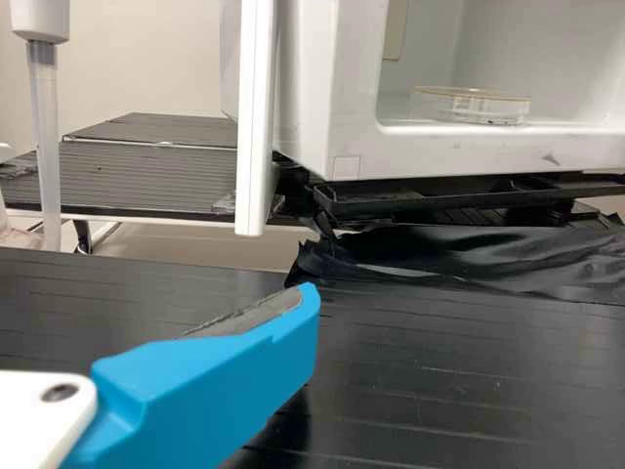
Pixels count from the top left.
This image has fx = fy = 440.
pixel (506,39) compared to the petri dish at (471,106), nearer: the petri dish at (471,106)
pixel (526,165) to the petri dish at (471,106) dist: 62 millimeters
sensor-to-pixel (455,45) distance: 543 millimeters
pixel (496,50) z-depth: 489 millimeters
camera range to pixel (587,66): 408 millimeters
